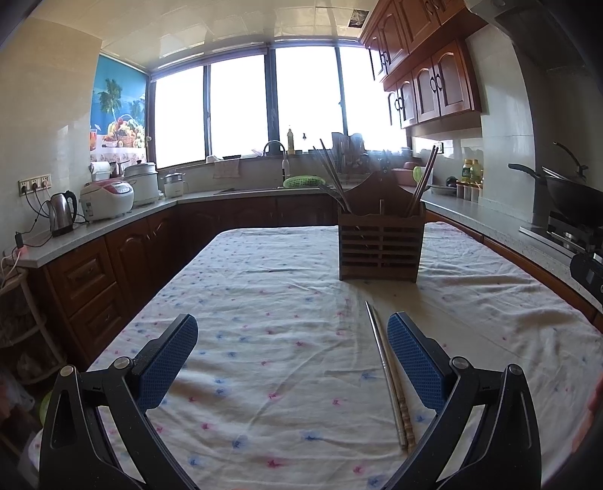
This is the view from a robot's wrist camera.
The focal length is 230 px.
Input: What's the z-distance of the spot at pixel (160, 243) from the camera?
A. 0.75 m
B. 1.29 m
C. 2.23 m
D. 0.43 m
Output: B. 1.29 m
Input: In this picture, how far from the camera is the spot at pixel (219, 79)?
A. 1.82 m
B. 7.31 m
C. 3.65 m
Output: A. 1.82 m
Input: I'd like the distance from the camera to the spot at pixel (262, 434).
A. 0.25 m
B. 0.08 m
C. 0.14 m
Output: C. 0.14 m
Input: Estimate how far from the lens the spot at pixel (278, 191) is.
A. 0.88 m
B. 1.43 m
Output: B. 1.43 m
